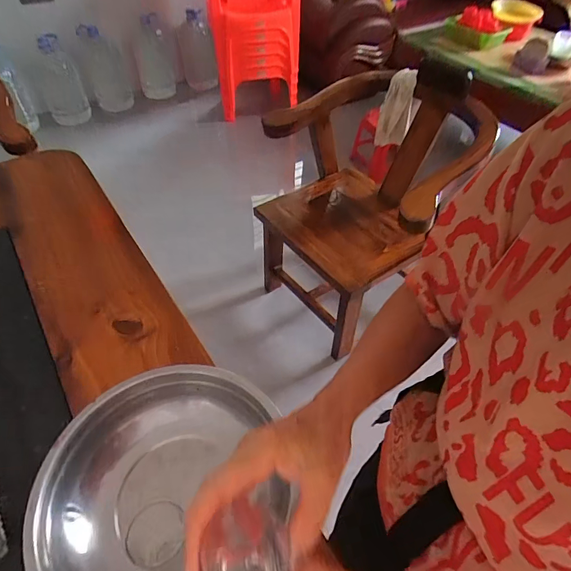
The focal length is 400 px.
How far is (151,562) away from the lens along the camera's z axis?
0.40 meters

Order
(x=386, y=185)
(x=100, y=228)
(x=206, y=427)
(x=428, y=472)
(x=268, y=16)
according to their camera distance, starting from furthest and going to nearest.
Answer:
(x=268, y=16) > (x=386, y=185) > (x=100, y=228) > (x=206, y=427) > (x=428, y=472)

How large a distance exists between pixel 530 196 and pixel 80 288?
0.65 m

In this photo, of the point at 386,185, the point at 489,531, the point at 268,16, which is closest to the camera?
the point at 489,531

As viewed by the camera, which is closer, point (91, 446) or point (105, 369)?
point (91, 446)

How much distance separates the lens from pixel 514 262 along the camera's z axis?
0.24 metres

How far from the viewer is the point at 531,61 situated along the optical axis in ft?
5.99

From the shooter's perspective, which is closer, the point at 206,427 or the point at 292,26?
the point at 206,427

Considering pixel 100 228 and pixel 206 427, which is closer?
pixel 206 427

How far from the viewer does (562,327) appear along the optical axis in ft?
0.71

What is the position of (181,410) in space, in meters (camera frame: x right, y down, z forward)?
(-0.126, 0.152, 0.487)

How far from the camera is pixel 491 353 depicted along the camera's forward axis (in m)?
0.27

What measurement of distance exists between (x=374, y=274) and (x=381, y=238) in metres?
0.14

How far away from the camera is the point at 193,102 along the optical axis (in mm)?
2481

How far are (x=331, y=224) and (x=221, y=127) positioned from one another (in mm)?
1351

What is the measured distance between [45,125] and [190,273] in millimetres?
1380

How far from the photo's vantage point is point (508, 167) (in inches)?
9.81

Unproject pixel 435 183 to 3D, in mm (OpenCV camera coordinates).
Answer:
(358, -243, 959)

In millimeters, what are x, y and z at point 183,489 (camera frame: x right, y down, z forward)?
(-120, 241, 475)

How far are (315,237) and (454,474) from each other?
36.08 inches

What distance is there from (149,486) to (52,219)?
53.5cm

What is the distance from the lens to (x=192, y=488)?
477 mm

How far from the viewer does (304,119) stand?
1165 mm
